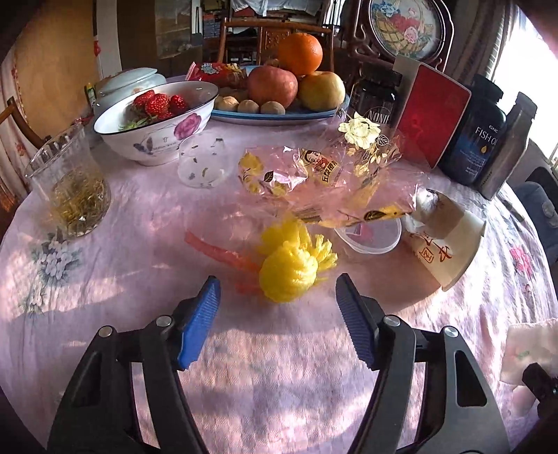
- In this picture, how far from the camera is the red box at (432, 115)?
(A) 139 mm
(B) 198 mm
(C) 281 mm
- B
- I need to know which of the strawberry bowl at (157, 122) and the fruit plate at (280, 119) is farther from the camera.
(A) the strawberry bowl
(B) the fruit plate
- B
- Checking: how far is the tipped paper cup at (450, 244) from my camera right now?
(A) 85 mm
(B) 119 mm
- B
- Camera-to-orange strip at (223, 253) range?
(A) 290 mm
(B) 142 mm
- B
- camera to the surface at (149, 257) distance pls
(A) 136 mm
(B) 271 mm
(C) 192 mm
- A
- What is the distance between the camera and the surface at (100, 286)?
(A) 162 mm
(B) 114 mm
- B
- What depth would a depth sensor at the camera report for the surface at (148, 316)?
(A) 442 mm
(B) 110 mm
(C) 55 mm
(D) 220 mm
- B
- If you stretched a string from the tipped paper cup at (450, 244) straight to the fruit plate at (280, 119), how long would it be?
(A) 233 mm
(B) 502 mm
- A
